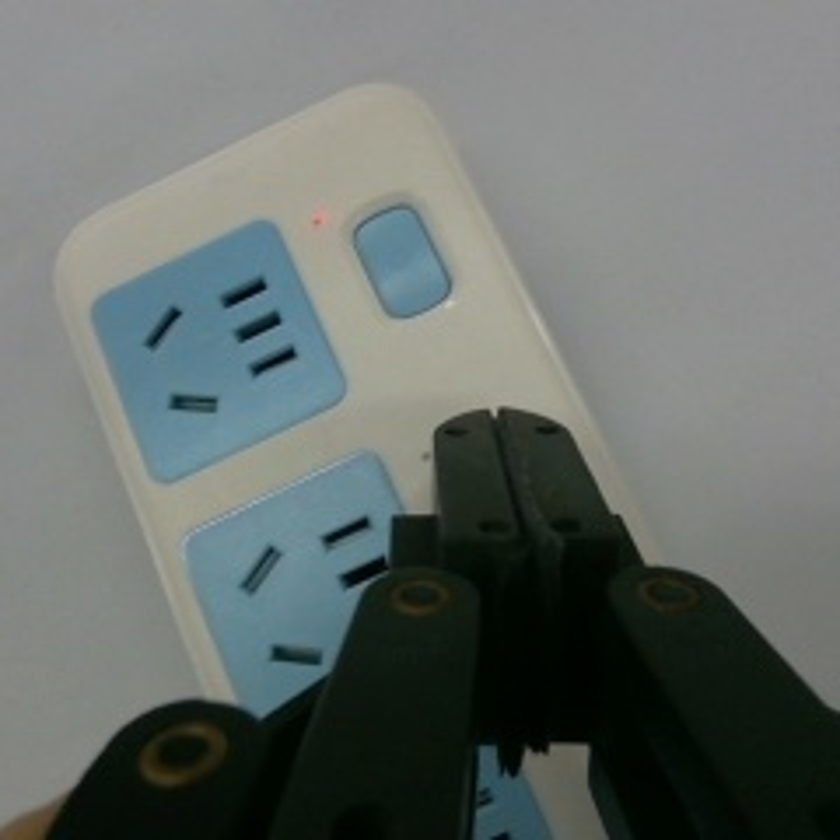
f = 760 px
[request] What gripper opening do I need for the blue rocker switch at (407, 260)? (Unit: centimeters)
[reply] 1.2 cm
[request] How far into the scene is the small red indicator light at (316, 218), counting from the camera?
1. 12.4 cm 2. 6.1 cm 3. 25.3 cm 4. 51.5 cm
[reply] 1.
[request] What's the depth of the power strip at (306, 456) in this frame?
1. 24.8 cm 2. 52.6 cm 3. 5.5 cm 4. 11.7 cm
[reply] 4.
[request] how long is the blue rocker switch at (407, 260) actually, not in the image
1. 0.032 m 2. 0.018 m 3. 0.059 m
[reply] 2.
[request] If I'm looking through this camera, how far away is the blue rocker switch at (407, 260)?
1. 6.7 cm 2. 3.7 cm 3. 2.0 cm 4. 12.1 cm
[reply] 4.
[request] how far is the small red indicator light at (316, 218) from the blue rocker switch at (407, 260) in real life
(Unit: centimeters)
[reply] 1.7 cm
